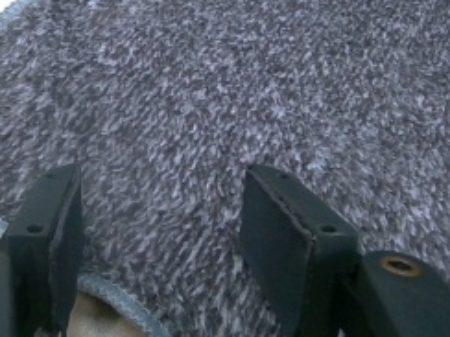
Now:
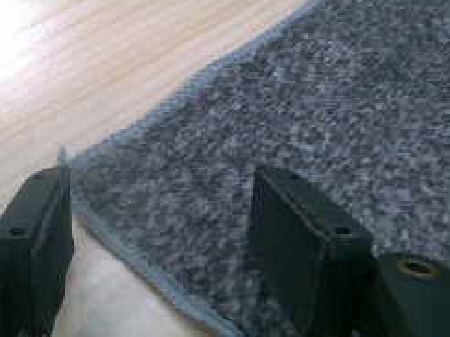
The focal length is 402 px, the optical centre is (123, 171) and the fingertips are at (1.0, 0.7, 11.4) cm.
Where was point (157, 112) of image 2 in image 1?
out of view
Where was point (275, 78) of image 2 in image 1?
[90, 6]
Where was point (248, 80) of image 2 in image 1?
[59, 9]
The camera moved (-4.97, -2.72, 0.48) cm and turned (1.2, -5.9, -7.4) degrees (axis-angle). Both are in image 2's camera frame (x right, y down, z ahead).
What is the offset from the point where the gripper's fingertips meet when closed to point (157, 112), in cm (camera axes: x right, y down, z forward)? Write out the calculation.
In image 1: out of view, so can't triangulate
Estimated depth ≈ 14.8 cm
Right of the camera = (x - centre x) · depth / focal length = (157 - 123) · 14.8 / 402 = 1.3 cm
Down from the camera = (y - centre y) · depth / focal length = (112 - 171) · 14.8 / 402 = -2.2 cm
From the fingertips = (right, down, depth) - fingertips = (1.3, -2.2, 14.8) - (1.0, 0.7, 11.4) = (0.3, -2.9, 3.4) cm
Is that point where the fingertips would close? no
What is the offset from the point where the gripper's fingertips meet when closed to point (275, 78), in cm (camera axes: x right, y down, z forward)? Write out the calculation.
In image 1: (90, 6)
Lens distortion: small
Corrected for the turn = (90, 6) rotated by (-1.2, 5.9, 7.4) degrees = (152, 16)
Disparity in x = 152 - 275 = -123 px
Pixels from centre = 152 - 123 = 29 px
Depth = (focal length · move right - pixels from centre · move ahead) / disparity = (402 · (-4.97) - 29 · 0.48) / (-123) = (-1997.94 - 13.92) / (-123) = -2011.86 / (-123) = 16.4 cm
Right of the camera = (x - centre x) · depth / focal length = (275 - 123) · 16.4 / 402 = 6.2 cm
Down from the camera = (y - centre y) · depth / focal length = (78 - 171) · 16.4 / 402 = -3.8 cm
From the fingertips = (right, down, depth) - fingertips = (6.2, -3.8, 16.4) - (1.0, 0.7, 11.4) = (5.2, -4.5, 5.0) cm
Is that point where the fingertips would close? no
